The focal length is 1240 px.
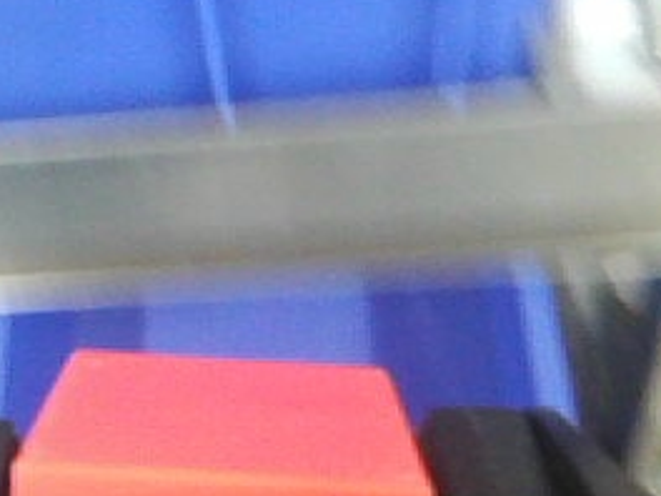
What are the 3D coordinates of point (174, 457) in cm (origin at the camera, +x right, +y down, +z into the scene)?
(-1.3, 1.7, 10.2)

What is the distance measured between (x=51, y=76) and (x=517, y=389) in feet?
1.647

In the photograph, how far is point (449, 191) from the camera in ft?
1.167

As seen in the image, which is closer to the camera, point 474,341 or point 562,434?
point 562,434

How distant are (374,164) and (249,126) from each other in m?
0.037

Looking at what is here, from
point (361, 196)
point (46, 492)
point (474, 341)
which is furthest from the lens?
point (474, 341)

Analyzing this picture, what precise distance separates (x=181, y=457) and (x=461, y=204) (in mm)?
266

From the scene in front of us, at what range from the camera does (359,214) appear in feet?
1.187

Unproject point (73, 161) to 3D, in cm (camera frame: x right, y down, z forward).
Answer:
(-7.0, -2.3, 33.3)

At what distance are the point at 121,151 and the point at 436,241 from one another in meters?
0.104

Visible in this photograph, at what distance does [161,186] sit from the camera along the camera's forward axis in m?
0.344

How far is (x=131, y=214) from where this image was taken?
1.159 ft

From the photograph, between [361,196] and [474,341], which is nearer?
[361,196]

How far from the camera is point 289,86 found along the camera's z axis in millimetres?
382

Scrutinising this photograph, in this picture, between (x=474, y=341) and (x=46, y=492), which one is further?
(x=474, y=341)

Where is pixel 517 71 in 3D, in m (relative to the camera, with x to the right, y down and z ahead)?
(0.058, -0.055, 0.392)

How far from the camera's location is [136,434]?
0.107 m

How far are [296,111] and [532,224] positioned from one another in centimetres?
8.1

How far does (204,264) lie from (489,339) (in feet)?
1.576

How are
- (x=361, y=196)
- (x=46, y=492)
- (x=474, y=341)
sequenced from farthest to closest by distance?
(x=474, y=341) > (x=361, y=196) > (x=46, y=492)

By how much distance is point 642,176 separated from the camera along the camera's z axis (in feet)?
1.183

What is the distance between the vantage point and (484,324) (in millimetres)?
840

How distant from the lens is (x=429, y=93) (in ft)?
1.280
